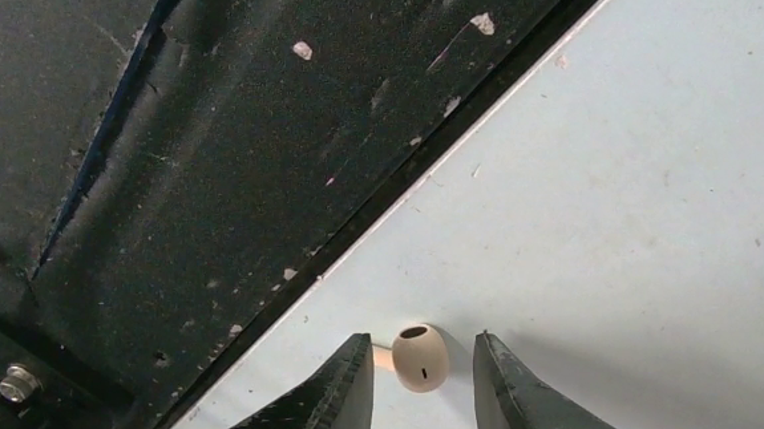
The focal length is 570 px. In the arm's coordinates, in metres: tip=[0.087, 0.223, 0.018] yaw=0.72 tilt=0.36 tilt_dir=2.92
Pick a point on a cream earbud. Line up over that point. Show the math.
Cream earbud: pixel (417, 359)
Going straight down, the gripper lands at: (431, 319)
Error right in the image ≈ -0.002 m
Error up in the image ≈ -0.009 m
Image right, in the arm's axes = (cos(yaw), sin(yaw)) = (cos(0.72), sin(0.72)) = (0.752, 0.659)
Image up, in the arm's axes = (-sin(yaw), cos(yaw)) = (-0.659, 0.752)
Move = error right × image right + error up × image up = -0.002 × (0.752, 0.659) + (-0.009) × (-0.659, 0.752) = (0.004, -0.008) m
Target = tip + move = (0.087, 0.223) + (0.004, -0.008) = (0.091, 0.215) m
Length of the move = √(0.004² + (-0.008)²) = 0.009 m
Lined up already (within 0.02 m)? 0.009 < 0.02, so yes
